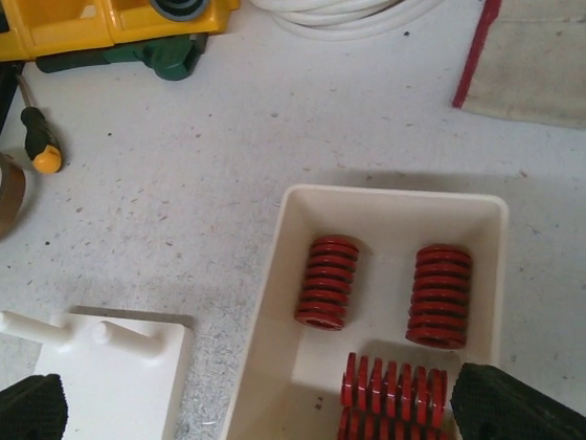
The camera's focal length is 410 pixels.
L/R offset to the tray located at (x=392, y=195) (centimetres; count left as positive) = -7
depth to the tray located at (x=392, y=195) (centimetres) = 21
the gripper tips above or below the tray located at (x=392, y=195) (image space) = below
